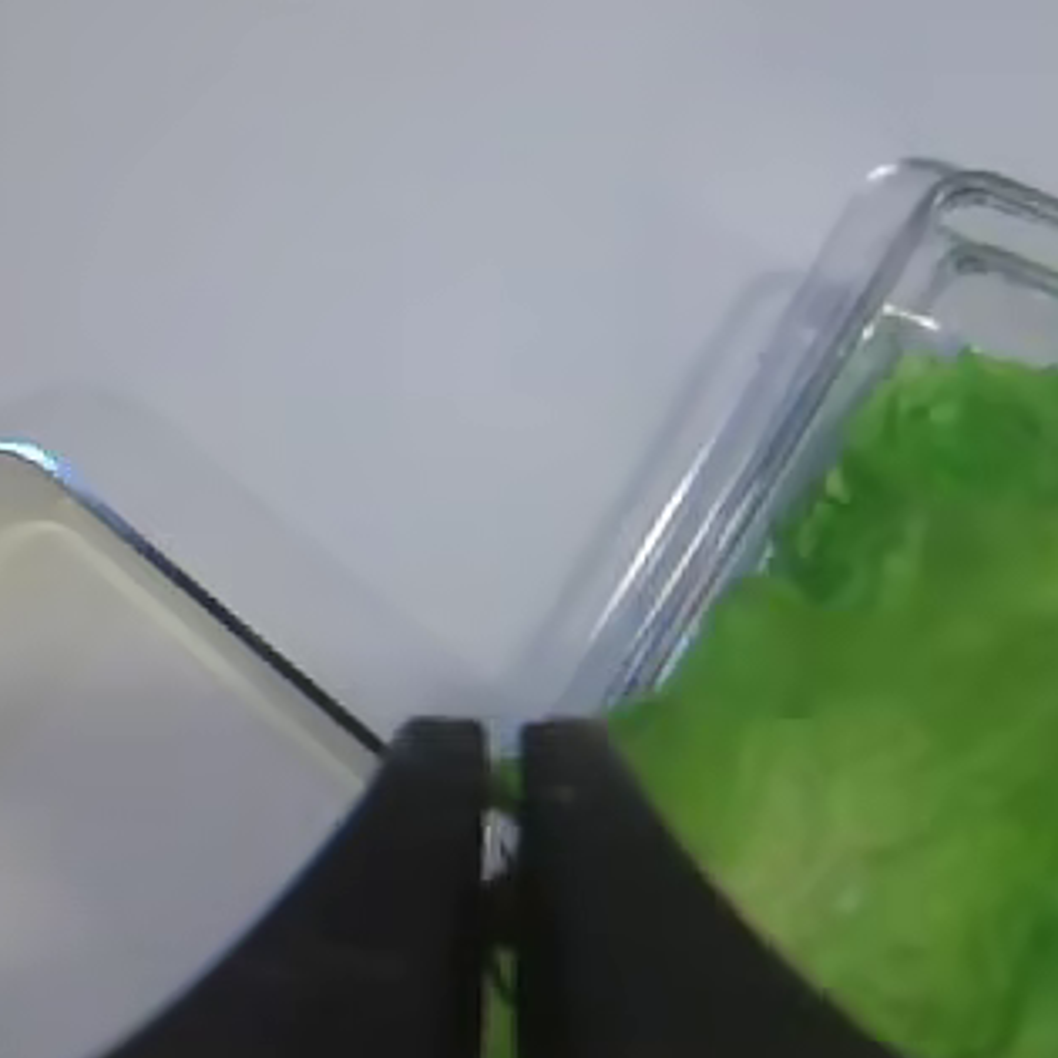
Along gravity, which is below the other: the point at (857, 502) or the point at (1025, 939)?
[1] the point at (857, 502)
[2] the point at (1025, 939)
[2] the point at (1025, 939)
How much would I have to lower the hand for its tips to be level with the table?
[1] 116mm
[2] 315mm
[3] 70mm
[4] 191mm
[4] 191mm
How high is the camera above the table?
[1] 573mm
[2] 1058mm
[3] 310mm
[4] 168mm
[3] 310mm
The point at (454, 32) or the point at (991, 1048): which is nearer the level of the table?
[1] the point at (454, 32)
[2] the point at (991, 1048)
[1] the point at (454, 32)
